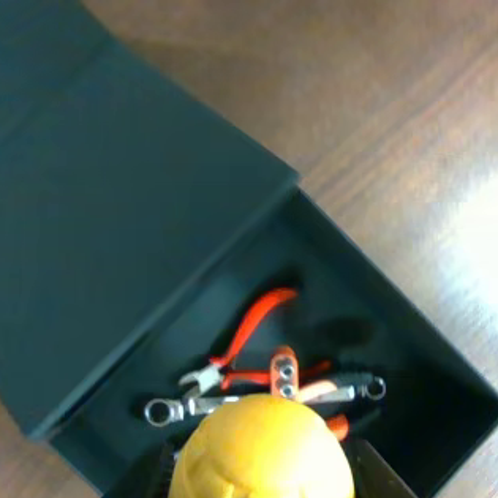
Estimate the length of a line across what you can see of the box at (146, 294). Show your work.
Real size ≈ 19.7 cm
Edge pixels: (15, 418), (285, 165)
Apparent size = √((285 − 15)² + (418 − 165)²) = 370 px
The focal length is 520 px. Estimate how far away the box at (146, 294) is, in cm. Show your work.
Distance = focal length × real size / apparent size = 520 × 19.7 / 370 = 27.7 cm
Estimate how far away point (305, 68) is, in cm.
37.5
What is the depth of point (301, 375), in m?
0.359
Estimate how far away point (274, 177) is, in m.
0.285
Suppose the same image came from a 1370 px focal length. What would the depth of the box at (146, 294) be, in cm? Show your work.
Distance = focal length × real size / apparent size = 1370 × 19.7 / 370 = 72.9 cm
